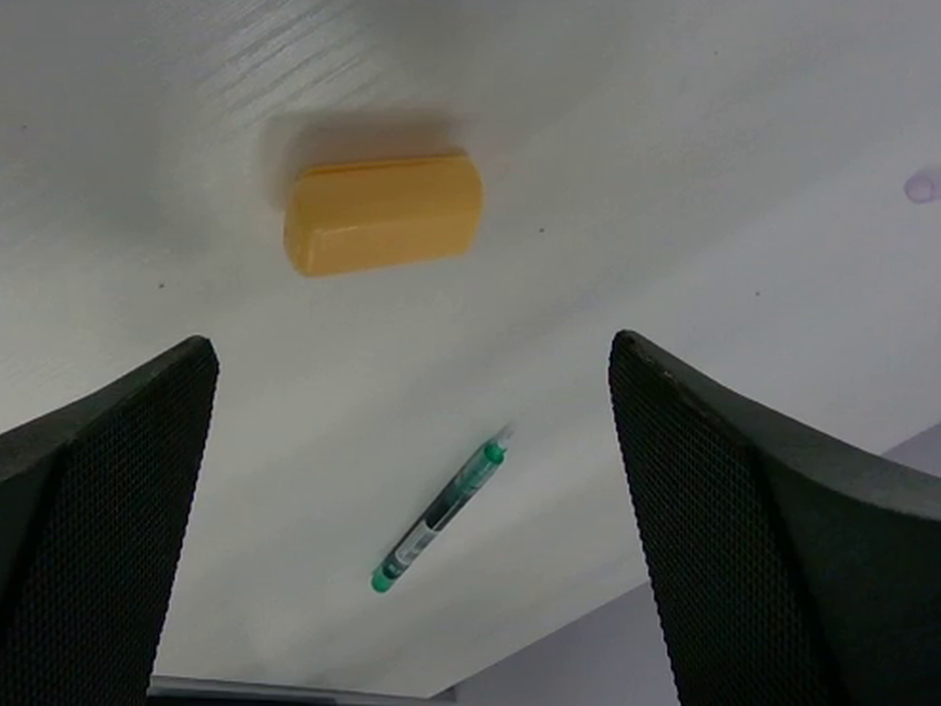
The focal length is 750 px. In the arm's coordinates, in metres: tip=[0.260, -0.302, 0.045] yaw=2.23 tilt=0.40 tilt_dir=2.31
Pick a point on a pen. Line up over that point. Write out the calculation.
Pen: pixel (481, 467)
Spot straight below the gripper: (371, 276)
Error right in the image ≈ 0.042 m
Error up in the image ≈ -0.148 m
Image right, in the arm's axes = (cos(yaw), sin(yaw)) = (cos(2.23), sin(2.23)) = (-0.612, 0.790)
Image up, in the arm's axes = (-sin(yaw), cos(yaw)) = (-0.790, -0.612)
Move = error right × image right + error up × image up = 0.042 × (-0.612, 0.790) + (-0.148) × (-0.790, -0.612) = (0.091, 0.124) m
Target = tip + move = (0.260, -0.302) + (0.091, 0.124) = (0.351, -0.178) m
Distance to move = √(0.091² + 0.124²) = 0.154 m
Lined up before the move (within 0.02 m)? 0.154 ≥ 0.02, so no
